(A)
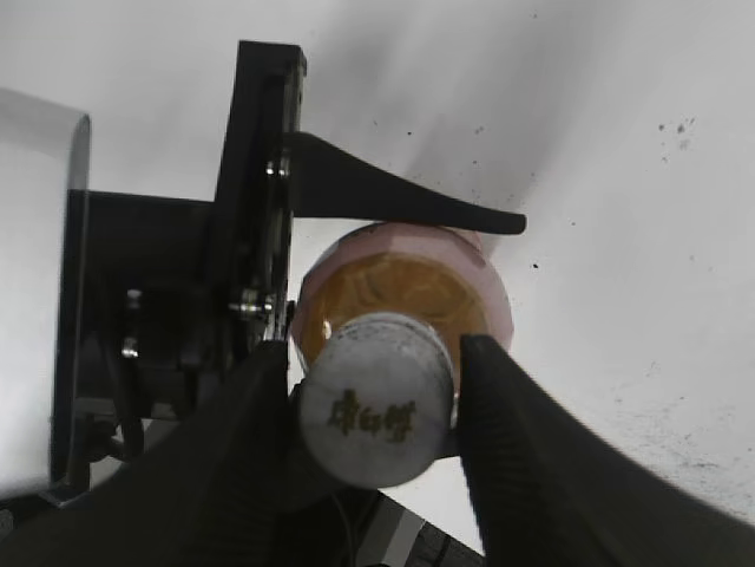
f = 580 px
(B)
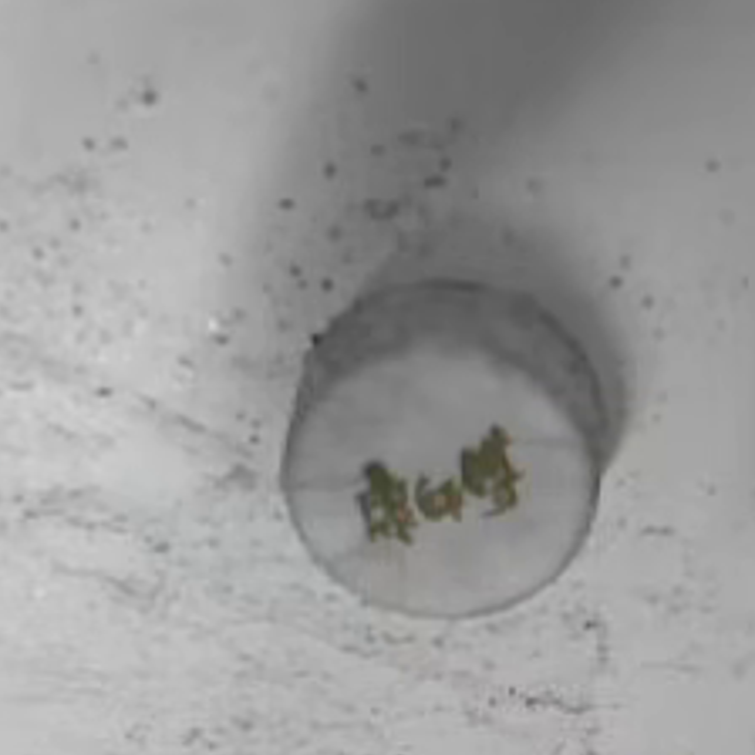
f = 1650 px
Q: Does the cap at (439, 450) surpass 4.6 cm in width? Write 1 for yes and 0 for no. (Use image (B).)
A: 0
